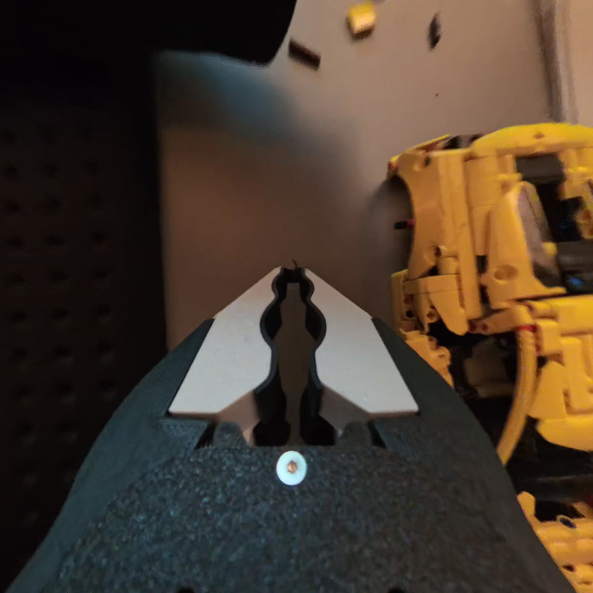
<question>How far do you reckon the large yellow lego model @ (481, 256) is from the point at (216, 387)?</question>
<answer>about 134 mm</answer>
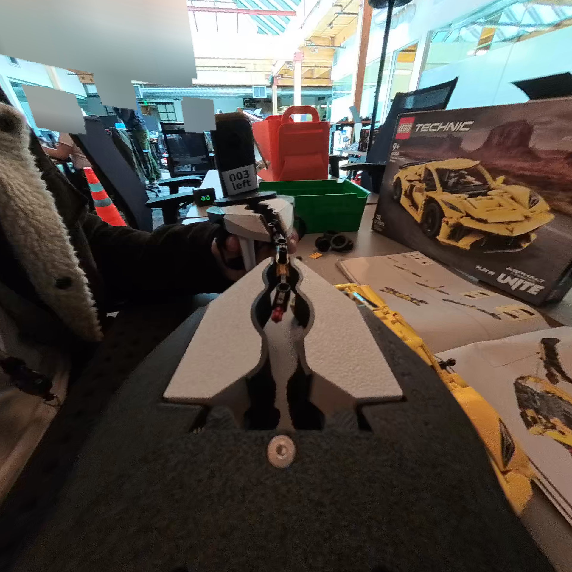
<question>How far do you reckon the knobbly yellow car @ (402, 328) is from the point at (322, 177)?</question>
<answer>about 1071 mm</answer>
